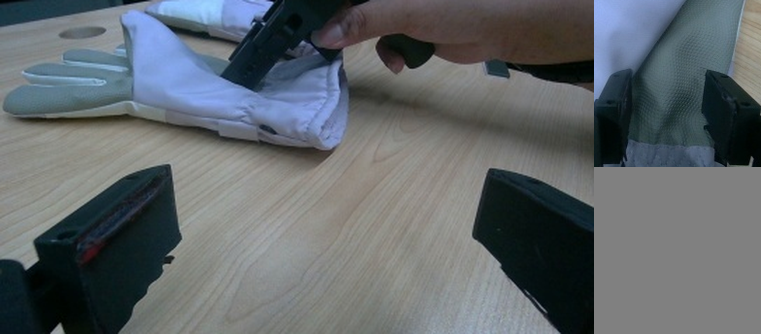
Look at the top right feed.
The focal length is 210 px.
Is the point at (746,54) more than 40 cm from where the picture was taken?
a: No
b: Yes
a: No
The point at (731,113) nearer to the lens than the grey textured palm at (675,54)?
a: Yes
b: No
a: Yes
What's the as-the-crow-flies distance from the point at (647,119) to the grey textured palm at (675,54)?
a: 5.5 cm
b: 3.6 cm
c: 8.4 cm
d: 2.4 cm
b: 3.6 cm
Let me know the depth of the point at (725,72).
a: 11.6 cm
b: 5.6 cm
a: 11.6 cm
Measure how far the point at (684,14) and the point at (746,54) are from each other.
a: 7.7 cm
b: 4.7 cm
b: 4.7 cm
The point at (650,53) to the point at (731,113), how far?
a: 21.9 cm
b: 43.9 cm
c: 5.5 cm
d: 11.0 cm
c: 5.5 cm
